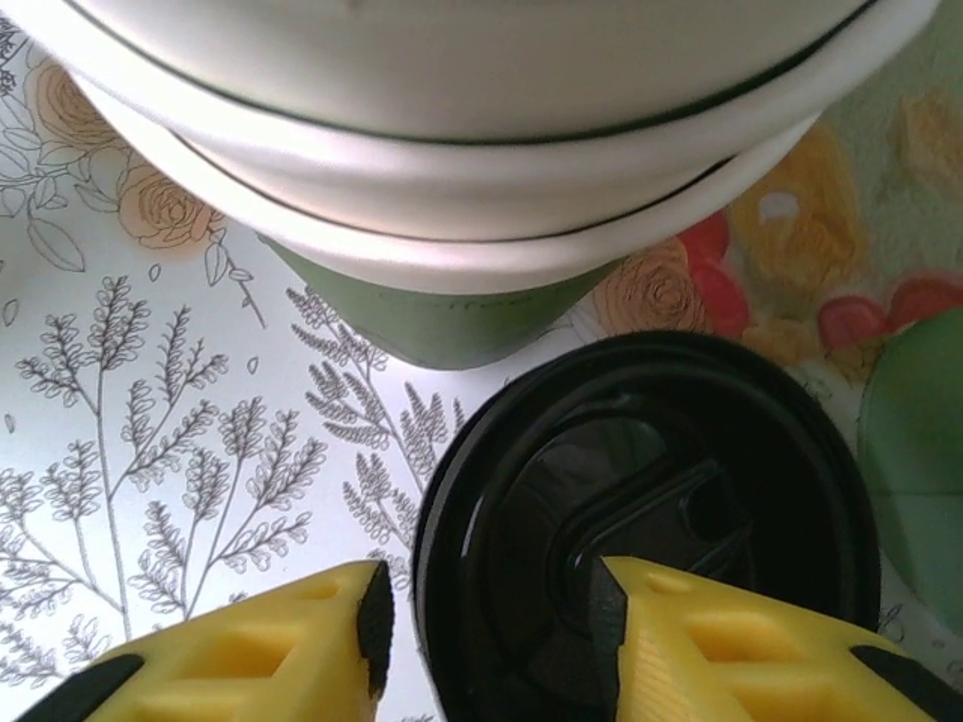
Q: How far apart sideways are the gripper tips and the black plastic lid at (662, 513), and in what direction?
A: 3.6 cm to the right to line up with the black plastic lid at (662, 513).
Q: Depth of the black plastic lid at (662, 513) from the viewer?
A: That's 12.3 cm.
